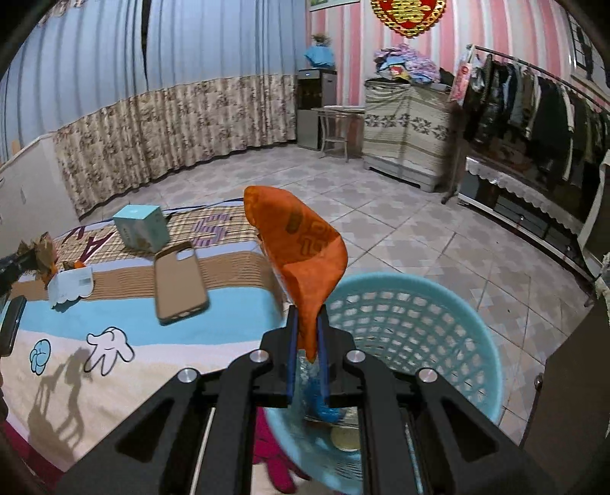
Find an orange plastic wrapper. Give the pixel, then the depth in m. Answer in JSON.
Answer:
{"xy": [301, 247], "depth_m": 0.123}

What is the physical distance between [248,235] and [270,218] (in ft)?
0.898

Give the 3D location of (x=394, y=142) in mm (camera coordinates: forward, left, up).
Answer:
(1717, -735, 899)

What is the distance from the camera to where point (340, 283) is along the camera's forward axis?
0.263 m

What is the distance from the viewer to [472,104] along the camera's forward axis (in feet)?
3.816

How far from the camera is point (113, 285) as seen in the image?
11.05 inches

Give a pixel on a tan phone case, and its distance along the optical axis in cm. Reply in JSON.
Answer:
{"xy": [179, 281], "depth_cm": 28.9}

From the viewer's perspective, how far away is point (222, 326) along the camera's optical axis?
243mm

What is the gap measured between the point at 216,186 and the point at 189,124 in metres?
0.928

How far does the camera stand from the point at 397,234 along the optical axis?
4.058ft

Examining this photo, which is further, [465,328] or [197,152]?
[197,152]

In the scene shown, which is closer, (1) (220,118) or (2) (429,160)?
(2) (429,160)

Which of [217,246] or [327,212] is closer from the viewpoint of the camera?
[217,246]

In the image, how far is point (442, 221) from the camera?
136.5 cm

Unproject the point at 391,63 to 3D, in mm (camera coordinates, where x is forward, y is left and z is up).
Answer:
(1364, -695, 1522)

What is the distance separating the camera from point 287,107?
100.01 inches

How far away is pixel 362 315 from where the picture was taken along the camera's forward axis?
0.996 feet

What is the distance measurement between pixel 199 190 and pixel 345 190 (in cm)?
117.2

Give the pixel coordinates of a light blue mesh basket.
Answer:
(412, 328)

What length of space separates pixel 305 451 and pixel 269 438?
33mm
